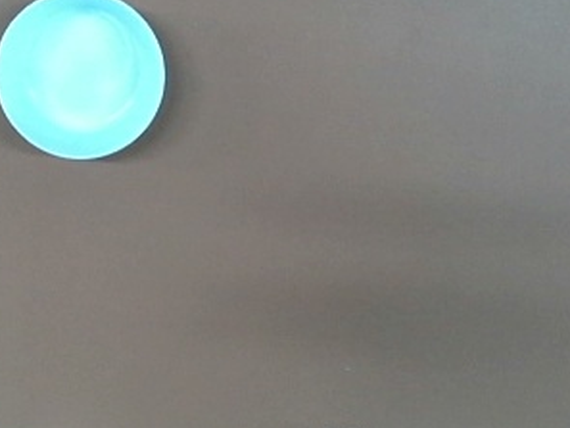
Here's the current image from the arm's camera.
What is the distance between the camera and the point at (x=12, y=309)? 23.2 in
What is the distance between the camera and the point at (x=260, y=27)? 22.3 in
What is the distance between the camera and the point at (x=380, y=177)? 24.3 in
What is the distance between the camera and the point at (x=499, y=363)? 26.9 in
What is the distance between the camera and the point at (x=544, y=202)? 25.6 in
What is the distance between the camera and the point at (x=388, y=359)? 26.1 in
